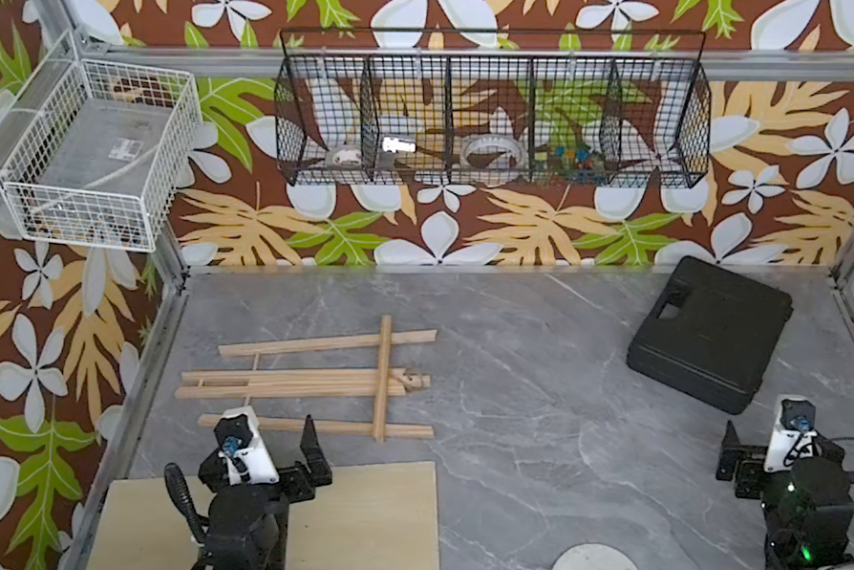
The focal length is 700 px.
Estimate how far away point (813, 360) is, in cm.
112.7
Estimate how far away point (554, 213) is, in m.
1.176
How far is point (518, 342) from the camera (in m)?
1.138
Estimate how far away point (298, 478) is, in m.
0.799
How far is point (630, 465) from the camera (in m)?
0.995
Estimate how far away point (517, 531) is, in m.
0.938
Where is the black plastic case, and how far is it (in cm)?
(709, 319), 109.6 cm
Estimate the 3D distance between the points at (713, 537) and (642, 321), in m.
0.340
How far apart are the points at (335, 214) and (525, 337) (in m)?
0.383
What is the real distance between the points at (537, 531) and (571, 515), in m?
0.052
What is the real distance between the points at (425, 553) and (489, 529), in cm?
9.2
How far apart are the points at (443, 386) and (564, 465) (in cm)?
22.1
